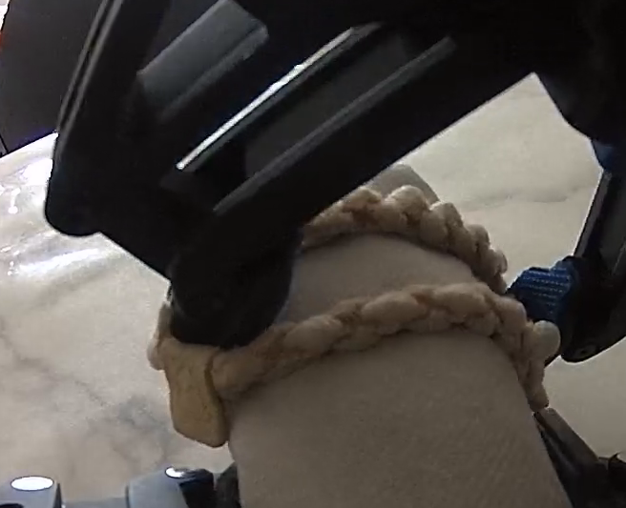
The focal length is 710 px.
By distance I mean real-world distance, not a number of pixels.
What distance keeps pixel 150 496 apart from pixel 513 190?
0.695 feet

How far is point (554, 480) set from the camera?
0.107 metres

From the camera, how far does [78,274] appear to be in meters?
0.297

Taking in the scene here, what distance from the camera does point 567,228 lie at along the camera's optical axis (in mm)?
245

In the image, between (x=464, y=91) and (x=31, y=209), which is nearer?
(x=464, y=91)

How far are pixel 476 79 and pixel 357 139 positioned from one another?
0.059 feet

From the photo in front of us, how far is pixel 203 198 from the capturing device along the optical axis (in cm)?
10.8

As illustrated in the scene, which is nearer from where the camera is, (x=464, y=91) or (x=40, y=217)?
(x=464, y=91)

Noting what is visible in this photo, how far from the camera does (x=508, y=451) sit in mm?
106

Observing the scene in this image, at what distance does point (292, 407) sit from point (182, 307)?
0.084 feet

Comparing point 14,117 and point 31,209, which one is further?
point 14,117

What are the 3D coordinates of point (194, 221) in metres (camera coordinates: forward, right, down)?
(0.110, -0.019, -0.005)

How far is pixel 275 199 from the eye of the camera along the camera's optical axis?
102mm

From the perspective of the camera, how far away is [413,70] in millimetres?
86

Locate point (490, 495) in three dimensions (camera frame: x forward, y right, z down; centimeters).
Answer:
(9.9, 2.6, 3.6)

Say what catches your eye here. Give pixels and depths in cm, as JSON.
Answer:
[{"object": "rolled shopping bag", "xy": [399, 466], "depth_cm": 10.4}]

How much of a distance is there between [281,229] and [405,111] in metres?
0.027

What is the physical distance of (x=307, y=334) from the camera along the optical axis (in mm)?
123
